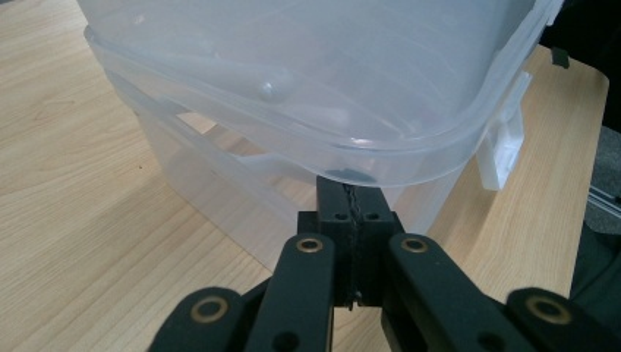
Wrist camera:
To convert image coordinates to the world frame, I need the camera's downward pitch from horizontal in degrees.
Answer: about 54°
